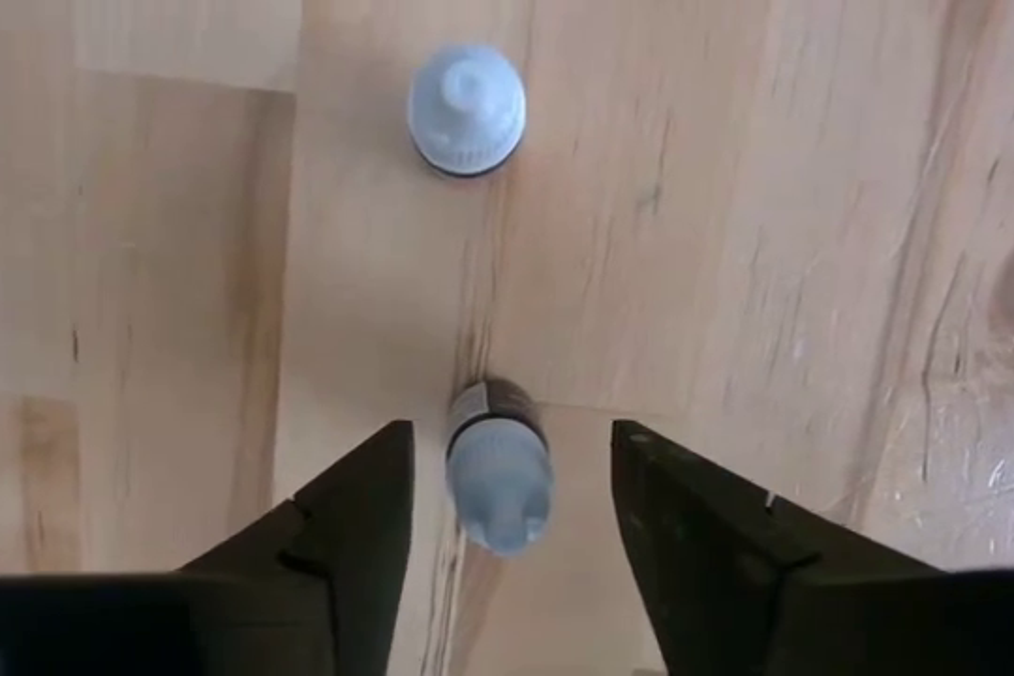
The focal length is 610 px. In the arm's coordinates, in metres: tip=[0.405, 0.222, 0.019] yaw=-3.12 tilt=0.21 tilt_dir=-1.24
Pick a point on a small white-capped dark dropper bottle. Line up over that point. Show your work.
Small white-capped dark dropper bottle: at (498, 460)
Where the gripper would land: (518, 443)
Offset right in the image ≈ -0.004 m
Offset up in the image ≈ 0.002 m
Image right, in the arm's axes = (cos(yaw), sin(yaw)) = (cos(-3.12), sin(-3.12)) = (-1.000, -0.022)
Image up, in the arm's axes = (-sin(yaw), cos(yaw)) = (0.022, -1.000)
Move = offset right × image right + offset up × image up = -0.004 × (-1.000, -0.022) + 0.002 × (0.022, -1.000) = (0.004, -0.002) m
New position = tip + move = (0.405, 0.222) + (0.004, -0.002) = (0.409, 0.220) m
Length of the move = √(0.004² + (-0.002)²) = 0.004 m
Lined up to begin with (within 0.02 m)? 0.004 < 0.02, so yes
